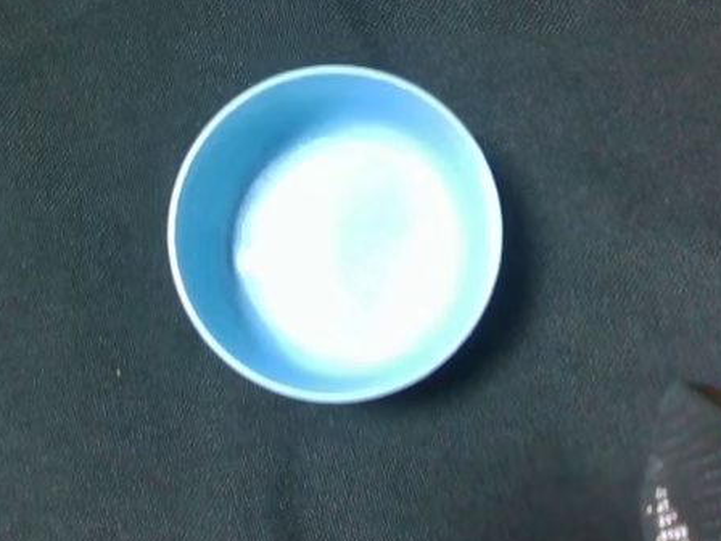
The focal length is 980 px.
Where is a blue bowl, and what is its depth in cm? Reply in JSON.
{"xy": [333, 213], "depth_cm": 38.3}
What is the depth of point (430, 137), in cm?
35.9
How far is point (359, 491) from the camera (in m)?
0.373
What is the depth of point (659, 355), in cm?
36.8
